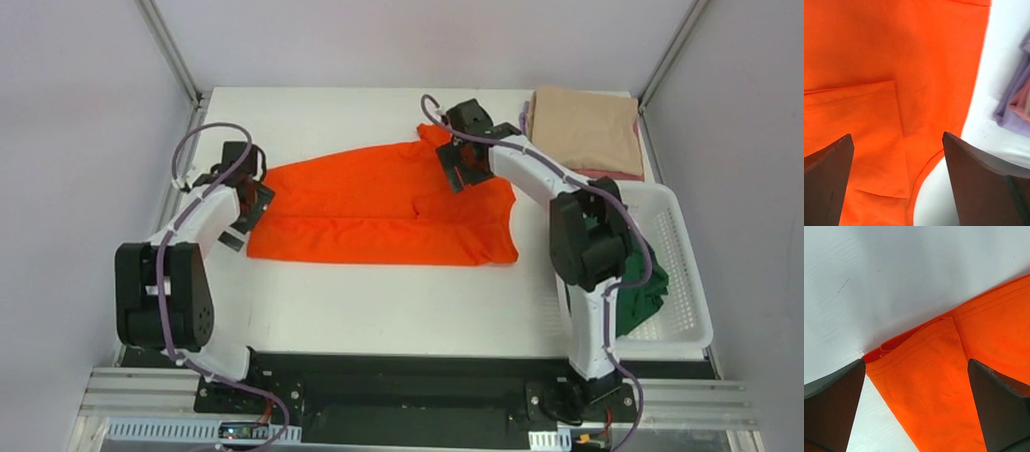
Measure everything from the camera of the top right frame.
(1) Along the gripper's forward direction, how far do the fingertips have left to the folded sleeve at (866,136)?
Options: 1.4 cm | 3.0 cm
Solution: 3.0 cm
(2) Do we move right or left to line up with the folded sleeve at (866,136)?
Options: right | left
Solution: left
